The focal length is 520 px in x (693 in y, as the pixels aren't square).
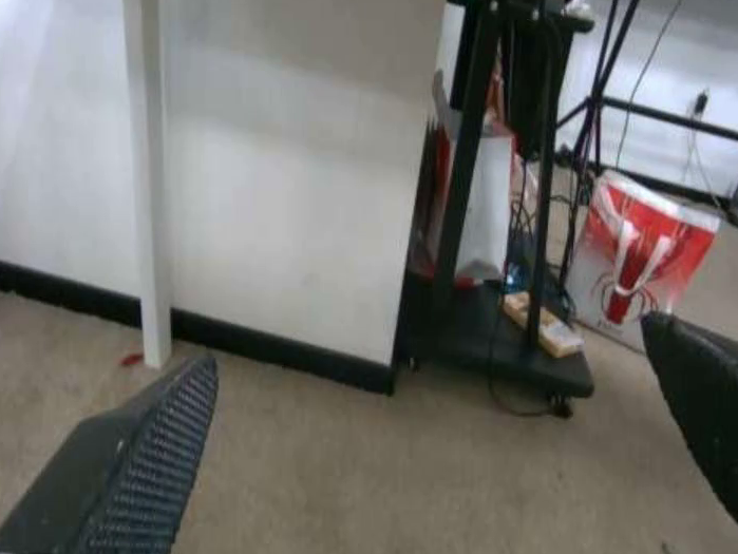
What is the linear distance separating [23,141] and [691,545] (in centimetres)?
124.1

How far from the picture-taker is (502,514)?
31.44 inches

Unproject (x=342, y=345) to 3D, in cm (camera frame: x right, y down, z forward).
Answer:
(-4.5, 9.8, 96.0)

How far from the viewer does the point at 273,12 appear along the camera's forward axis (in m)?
0.79

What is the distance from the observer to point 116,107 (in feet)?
2.84

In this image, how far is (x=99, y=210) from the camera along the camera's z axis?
93.0 cm

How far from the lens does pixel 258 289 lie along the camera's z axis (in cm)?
94.1

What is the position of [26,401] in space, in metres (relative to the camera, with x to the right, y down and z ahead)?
(-0.531, 0.146, 0.807)

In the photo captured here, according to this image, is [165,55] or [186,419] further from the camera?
[165,55]

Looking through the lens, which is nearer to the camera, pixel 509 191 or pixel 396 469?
pixel 396 469

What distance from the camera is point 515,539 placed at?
2.512 ft

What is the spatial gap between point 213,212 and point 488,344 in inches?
22.04

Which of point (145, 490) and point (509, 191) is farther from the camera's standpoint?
point (509, 191)

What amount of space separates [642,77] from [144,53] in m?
2.61

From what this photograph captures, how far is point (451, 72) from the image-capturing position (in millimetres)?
1205

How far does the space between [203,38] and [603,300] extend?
1.04 metres

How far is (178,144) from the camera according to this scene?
0.87m
